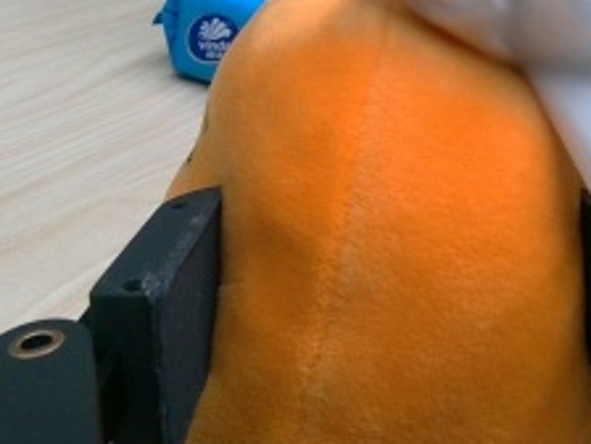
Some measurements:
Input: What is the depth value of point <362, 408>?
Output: About 0.073 metres.
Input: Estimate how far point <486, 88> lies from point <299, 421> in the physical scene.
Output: About 0.051 metres.
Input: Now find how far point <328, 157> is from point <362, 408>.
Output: About 0.033 metres.
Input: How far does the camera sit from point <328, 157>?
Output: About 0.078 metres.
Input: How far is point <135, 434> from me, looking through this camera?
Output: About 0.071 metres.
